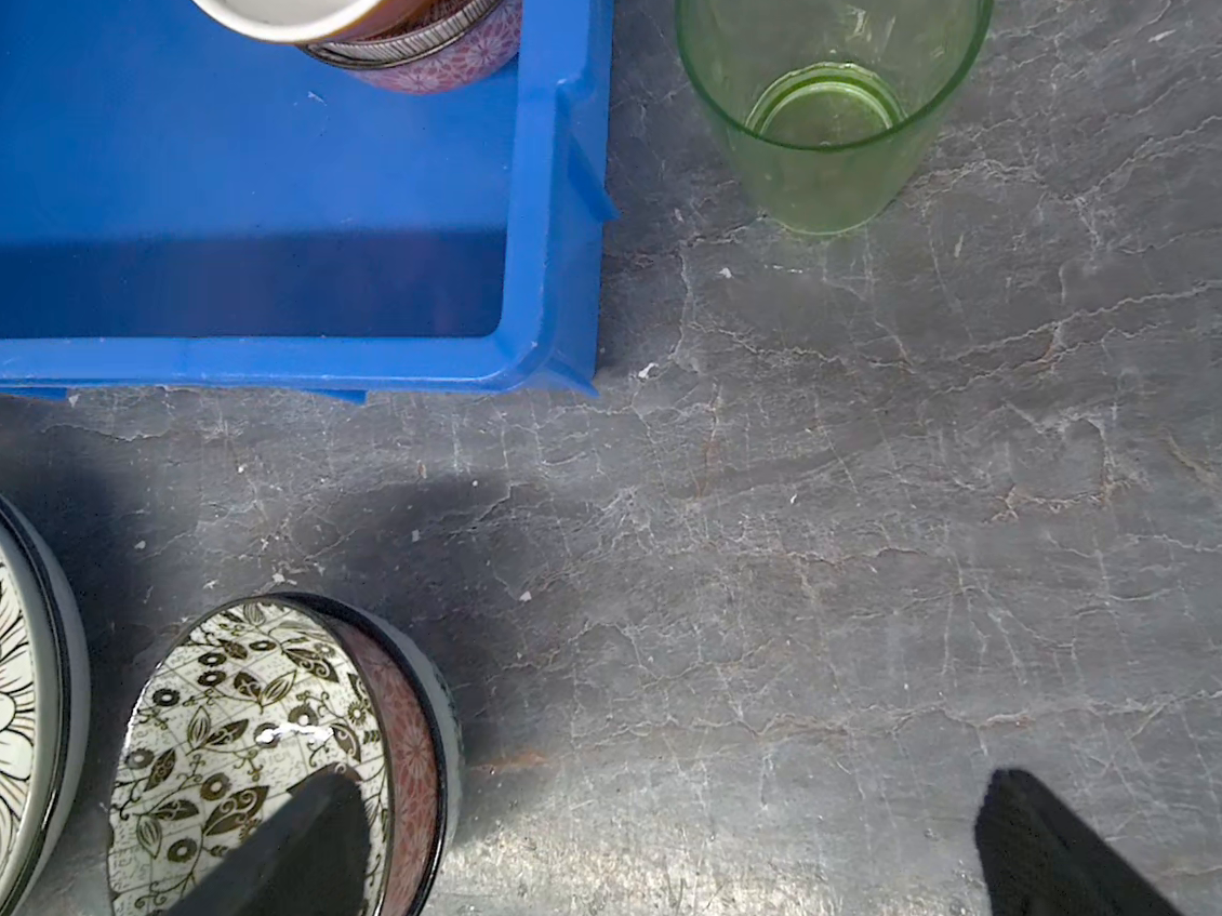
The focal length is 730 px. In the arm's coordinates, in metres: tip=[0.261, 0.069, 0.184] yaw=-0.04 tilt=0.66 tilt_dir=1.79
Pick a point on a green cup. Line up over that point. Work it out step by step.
Green cup: pixel (809, 72)
Where the gripper would land: (759, 646)
Offset right in the picture ≈ 0.025 m
Offset up in the picture ≈ 0.202 m
Picture right, in the arm's axes = (cos(yaw), sin(yaw)) = (cos(-0.04), sin(-0.04)) = (0.999, -0.040)
Picture up, in the arm's axes = (-sin(yaw), cos(yaw)) = (0.040, 0.999)
Move = offset right × picture right + offset up × picture up = 0.025 × (0.999, -0.040) + 0.202 × (0.040, 0.999) = (0.033, 0.201) m
Goal = tip + move = (0.261, 0.069) + (0.033, 0.201) = (0.294, 0.270) m
Distance to move = √(0.033² + 0.201²) = 0.204 m
Already lined up (within 0.02 m)? 0.204 ≥ 0.02, so no
